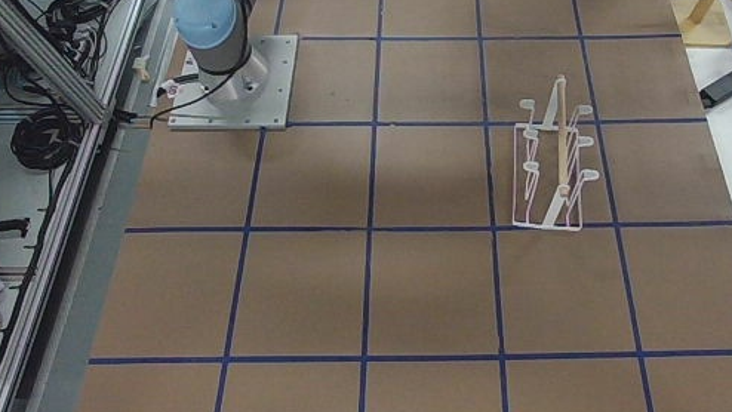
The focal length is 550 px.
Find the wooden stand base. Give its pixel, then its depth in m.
(706, 18), 1.395 m
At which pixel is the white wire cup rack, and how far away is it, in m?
(544, 181), 1.105 m
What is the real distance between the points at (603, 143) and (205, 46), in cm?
82.5
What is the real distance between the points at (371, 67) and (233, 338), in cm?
63.8
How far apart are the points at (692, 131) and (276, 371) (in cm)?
95.1
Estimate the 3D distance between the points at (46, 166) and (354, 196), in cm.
139.1
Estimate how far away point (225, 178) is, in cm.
112.0
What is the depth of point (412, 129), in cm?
117.5
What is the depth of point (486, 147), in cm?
115.0
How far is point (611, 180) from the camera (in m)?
1.112
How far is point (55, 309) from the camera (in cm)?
178.2
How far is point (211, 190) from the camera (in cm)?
110.5
